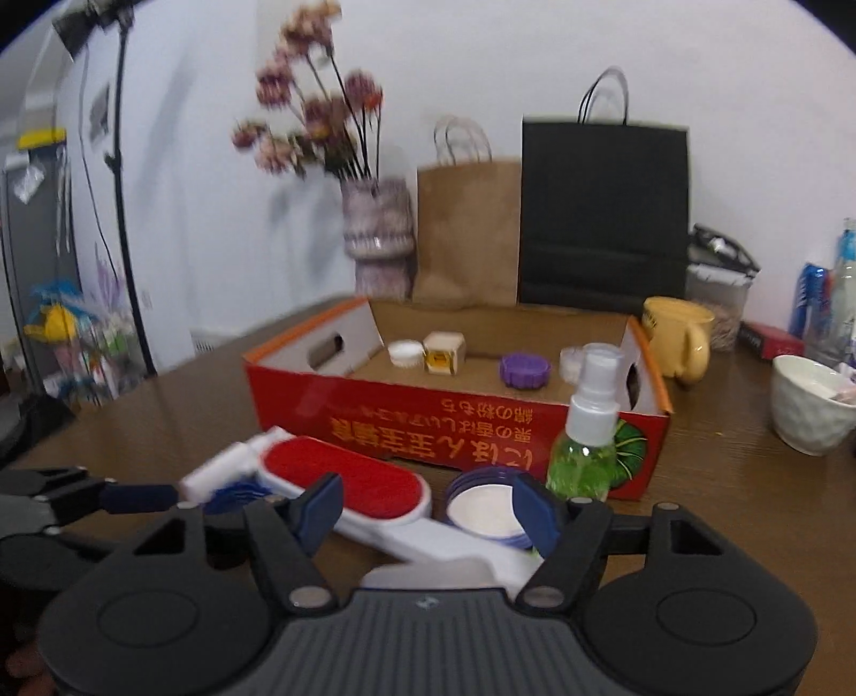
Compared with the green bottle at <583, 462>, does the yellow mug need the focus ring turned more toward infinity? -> yes
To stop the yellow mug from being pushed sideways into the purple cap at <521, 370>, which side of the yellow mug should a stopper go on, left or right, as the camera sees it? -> left
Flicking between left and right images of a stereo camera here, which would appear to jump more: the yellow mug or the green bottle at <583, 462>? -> the green bottle
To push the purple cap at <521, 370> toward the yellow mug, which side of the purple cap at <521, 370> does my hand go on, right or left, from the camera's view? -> left
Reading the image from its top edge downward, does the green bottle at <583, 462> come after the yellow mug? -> yes
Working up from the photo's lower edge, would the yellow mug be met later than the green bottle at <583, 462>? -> yes
